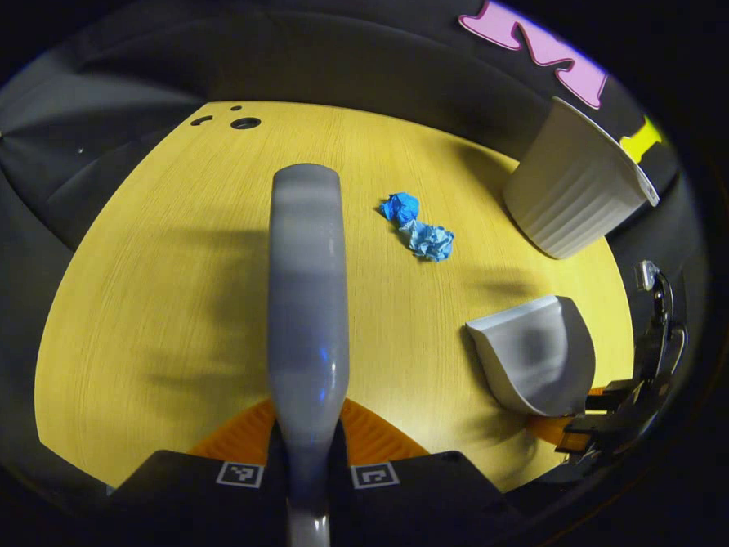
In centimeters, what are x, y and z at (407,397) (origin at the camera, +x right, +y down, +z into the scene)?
(4.4, 12.4, 20.9)

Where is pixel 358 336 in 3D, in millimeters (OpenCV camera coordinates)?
(-4, 63, 225)

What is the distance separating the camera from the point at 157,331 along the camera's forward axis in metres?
0.17

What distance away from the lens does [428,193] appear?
35.2 centimetres

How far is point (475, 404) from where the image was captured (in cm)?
22.0

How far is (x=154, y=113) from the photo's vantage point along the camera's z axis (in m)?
0.29

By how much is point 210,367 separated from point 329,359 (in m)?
0.14

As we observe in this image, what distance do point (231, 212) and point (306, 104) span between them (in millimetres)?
357

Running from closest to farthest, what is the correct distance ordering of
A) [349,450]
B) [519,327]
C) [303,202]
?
[349,450] < [303,202] < [519,327]

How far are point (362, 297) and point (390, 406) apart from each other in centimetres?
11.8

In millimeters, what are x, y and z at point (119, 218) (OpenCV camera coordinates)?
(-290, -82, 207)

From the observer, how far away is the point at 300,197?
0.392 ft

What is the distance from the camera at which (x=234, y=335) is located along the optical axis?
0.633ft

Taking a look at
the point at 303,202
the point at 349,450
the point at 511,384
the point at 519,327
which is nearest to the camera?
the point at 349,450

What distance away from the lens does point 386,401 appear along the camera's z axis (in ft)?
0.66

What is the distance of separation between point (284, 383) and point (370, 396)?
5.34 inches

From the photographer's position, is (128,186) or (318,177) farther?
(128,186)

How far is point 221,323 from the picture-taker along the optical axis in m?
0.20

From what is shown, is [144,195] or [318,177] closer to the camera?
[318,177]

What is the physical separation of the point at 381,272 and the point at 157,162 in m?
0.37

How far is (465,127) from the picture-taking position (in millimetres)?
438

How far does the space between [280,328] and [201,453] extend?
0.07m

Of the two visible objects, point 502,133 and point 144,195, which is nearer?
point 144,195
